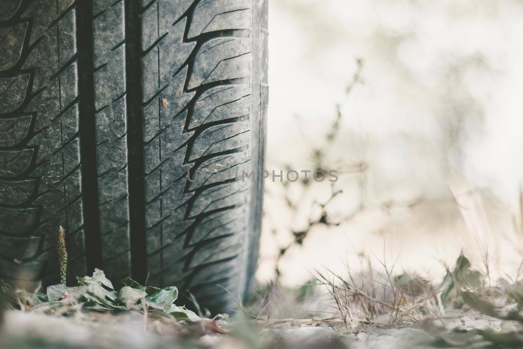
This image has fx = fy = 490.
Operator: So how far away from us is pixel (x=154, y=123) in this picture?
1) 34.6 cm
2) 23.4 cm
3) 15.8 cm
Robot: 1
Operator: How far from the camera would you say the green leaf at (x=480, y=304) is?
1) 31.8 cm
2) 19.2 cm
Robot: 1
Operator: Work out how far the green leaf at (x=480, y=304) is from the small plant at (x=62, y=254).
1) 28.0 cm
2) 17.8 cm
Robot: 1
Operator: The small plant at (x=62, y=254) is less than 14 cm from camera, true?
1) No
2) Yes
Robot: 1
Operator: Give me the direct distance from pixel (x=149, y=18) to pixel (x=154, y=123).
1) 4.9 cm
2) 7.1 cm
3) 10.2 cm
4) 14.8 cm
Robot: 2
